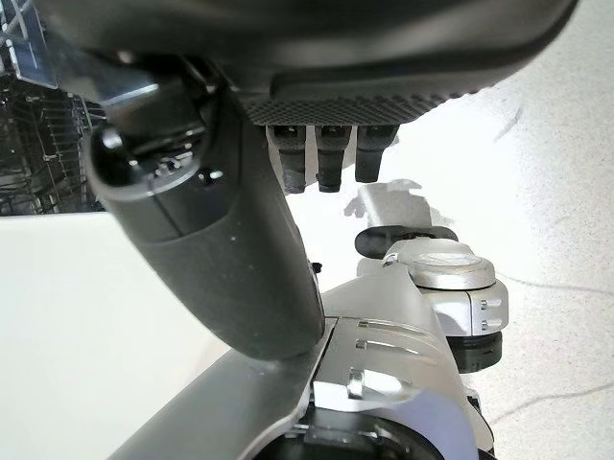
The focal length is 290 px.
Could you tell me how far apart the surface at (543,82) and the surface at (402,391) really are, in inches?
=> 26.8
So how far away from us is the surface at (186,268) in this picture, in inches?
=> 2.4
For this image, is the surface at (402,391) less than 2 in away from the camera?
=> no
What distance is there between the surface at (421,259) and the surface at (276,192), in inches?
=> 10.4
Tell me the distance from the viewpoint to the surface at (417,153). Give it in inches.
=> 23.5
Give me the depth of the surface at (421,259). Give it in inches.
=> 11.7
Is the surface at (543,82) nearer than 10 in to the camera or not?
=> no
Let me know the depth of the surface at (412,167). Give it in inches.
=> 23.7
